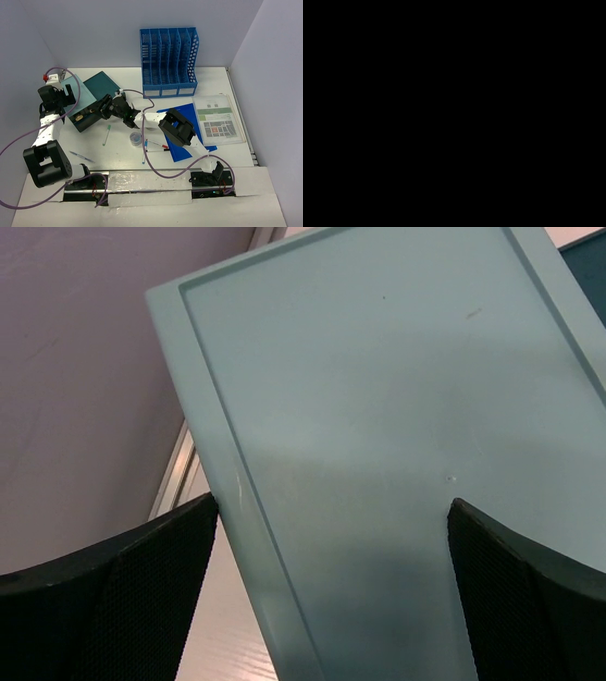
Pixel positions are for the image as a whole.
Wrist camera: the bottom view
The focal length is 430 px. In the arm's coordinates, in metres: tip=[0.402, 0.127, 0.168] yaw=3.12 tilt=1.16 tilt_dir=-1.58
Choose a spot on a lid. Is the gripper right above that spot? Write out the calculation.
Lid: at (413, 398)
Going straight down, the gripper lands at: (329, 504)
Gap right in the image ≈ 0.031 m
Gap up in the image ≈ 0.039 m
Image right, in the arm's axes = (cos(yaw), sin(yaw)) = (cos(3.12), sin(3.12)) = (-1.000, 0.022)
Image up, in the arm's axes = (-sin(yaw), cos(yaw)) = (-0.022, -1.000)
Move = gap right · image right + gap up · image up = 0.031 · (-1.000, 0.022) + 0.039 · (-0.022, -1.000) = (-0.032, -0.038) m
Target = tip + move = (0.402, 0.127) + (-0.032, -0.038) = (0.370, 0.089) m
Distance to move = √((-0.032)² + (-0.038)²) = 0.050 m
Lined up (within 0.02 m)? 0.050 ≥ 0.02, so no
